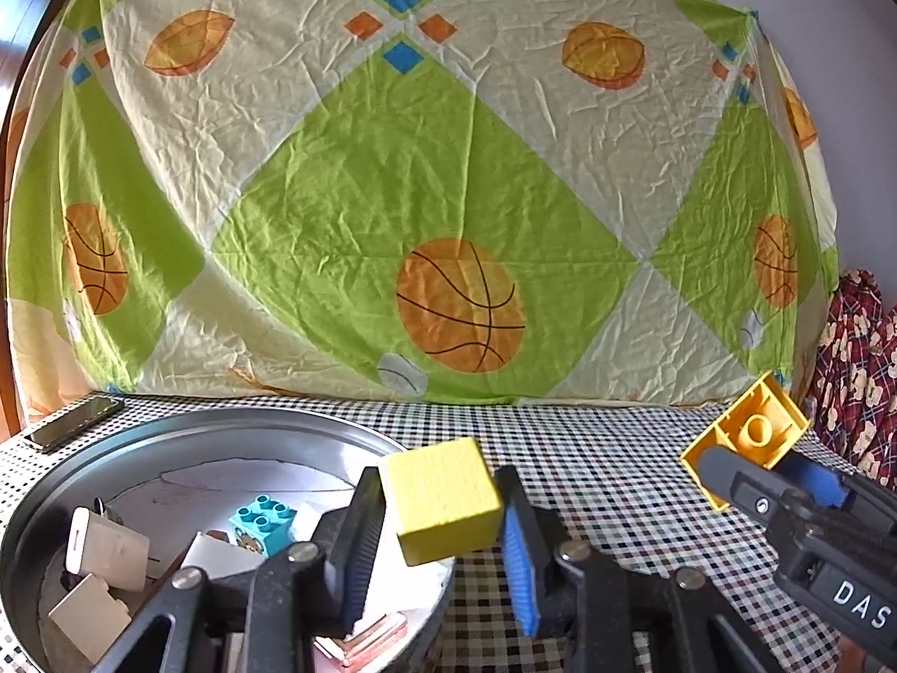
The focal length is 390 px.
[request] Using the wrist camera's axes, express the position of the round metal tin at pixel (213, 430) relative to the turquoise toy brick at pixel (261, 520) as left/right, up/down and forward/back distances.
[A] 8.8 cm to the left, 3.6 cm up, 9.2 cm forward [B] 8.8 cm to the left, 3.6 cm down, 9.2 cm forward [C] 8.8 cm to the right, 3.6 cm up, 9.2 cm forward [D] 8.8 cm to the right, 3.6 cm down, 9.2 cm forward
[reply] A
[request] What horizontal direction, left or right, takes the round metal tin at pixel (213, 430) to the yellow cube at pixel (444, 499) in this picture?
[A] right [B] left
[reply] A
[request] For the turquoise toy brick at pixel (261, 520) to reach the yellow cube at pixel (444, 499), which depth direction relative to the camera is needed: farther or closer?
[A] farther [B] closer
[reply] B
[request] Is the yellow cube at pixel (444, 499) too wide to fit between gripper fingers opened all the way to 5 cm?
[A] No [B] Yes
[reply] A
